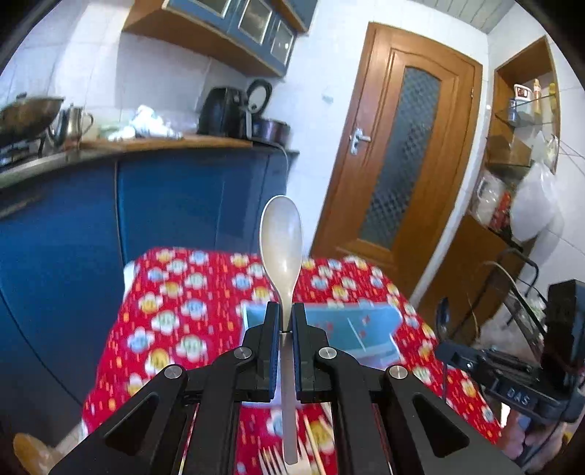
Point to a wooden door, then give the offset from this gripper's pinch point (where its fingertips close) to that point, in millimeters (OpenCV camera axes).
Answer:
(402, 164), offset (735, -578, 1102)

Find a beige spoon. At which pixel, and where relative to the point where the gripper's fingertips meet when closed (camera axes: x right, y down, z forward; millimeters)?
(280, 241), offset (-4, -40, 4)

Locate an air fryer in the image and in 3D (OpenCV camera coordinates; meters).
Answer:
[227, 113], at (-0.294, -0.668, 0.933)

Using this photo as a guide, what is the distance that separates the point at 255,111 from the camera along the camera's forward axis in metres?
1.312

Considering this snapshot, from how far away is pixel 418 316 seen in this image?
0.425 metres

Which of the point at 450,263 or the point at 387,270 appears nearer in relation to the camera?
the point at 450,263

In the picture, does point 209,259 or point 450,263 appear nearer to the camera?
point 209,259

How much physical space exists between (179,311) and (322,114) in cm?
145.9

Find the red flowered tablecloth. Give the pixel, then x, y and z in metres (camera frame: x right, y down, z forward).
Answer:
(176, 311), at (-0.169, 0.092, 0.305)

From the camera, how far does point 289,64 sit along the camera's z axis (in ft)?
3.934

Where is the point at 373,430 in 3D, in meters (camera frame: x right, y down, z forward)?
(0.022, 0.047, 0.041)

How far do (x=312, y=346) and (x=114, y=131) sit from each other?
3.199 feet

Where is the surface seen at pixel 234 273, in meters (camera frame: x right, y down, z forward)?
(-0.104, 0.045, 0.431)

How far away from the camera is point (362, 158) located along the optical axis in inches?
50.92

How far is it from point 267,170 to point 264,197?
0.179m

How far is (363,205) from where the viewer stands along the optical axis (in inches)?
55.55

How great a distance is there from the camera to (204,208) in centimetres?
80.4

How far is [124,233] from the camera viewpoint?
48.4 centimetres

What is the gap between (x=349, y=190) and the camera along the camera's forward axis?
4.588 feet

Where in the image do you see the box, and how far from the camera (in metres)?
[351, 329], 0.259 metres

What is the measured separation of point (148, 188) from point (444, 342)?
0.680 metres

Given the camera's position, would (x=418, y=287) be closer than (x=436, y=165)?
No
